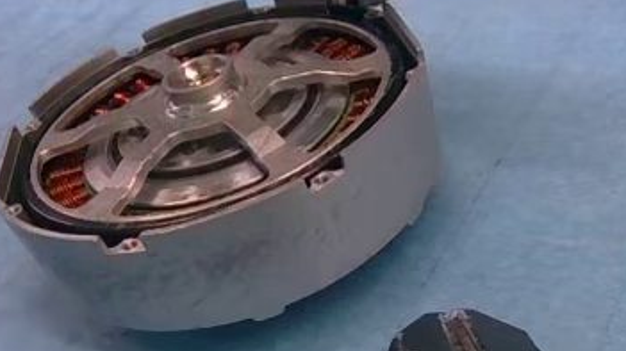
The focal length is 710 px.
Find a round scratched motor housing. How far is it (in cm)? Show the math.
Position in the image: (209, 175)
Edges: (40, 261), (422, 64)
Span in pixels = sqrt((422 - 40)^2 + (261 - 64)^2) = 430 px
Physical span: about 8.9 cm
Distance = focal length * physical span / span in pixels = 710 * 8.9 / 430 = 14.7 cm
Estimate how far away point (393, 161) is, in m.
0.145
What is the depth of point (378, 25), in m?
0.173
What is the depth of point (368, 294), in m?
0.156
